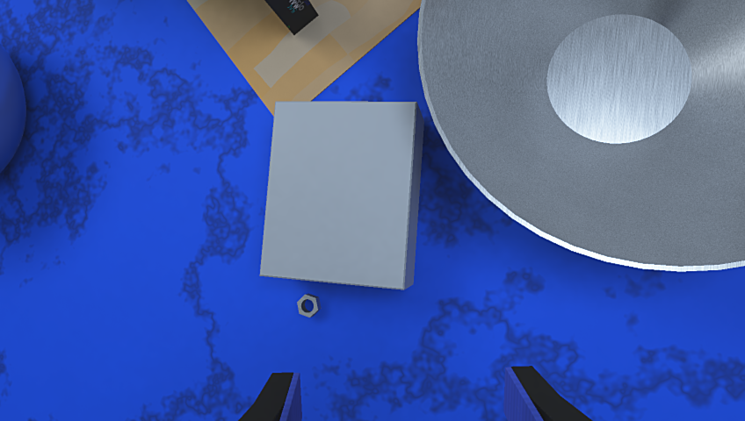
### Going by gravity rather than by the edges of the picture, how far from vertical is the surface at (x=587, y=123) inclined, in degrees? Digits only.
90

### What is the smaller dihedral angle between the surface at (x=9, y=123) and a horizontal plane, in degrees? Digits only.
70

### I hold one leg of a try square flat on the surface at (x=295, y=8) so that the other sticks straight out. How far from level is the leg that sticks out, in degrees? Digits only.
0

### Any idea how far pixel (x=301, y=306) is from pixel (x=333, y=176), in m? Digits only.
0.090

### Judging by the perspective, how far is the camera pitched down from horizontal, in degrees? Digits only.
77

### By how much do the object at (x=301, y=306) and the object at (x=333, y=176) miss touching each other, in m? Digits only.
0.012

